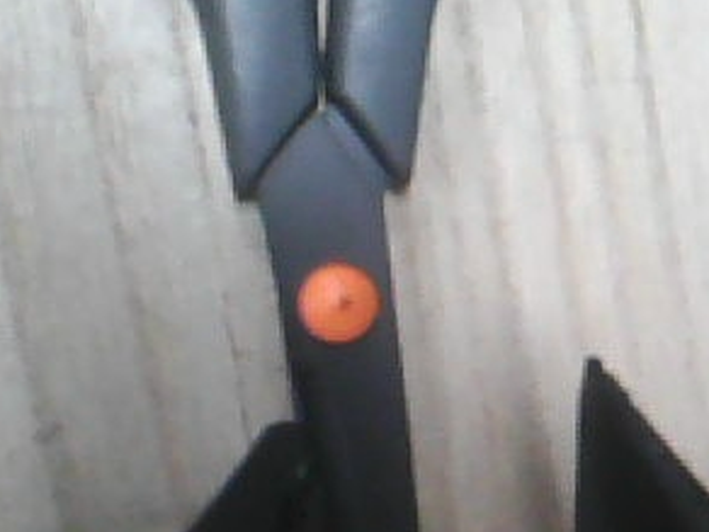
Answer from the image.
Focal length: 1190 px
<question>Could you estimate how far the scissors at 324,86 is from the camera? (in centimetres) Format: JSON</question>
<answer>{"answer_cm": 15}</answer>
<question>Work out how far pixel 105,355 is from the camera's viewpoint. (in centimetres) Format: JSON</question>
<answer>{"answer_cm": 15}</answer>
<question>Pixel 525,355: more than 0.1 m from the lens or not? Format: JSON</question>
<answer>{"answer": true}</answer>
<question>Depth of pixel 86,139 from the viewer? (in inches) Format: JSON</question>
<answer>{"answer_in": 6}</answer>
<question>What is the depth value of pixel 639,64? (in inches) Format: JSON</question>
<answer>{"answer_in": 7}</answer>
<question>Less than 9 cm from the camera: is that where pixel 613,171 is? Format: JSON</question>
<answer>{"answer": false}</answer>
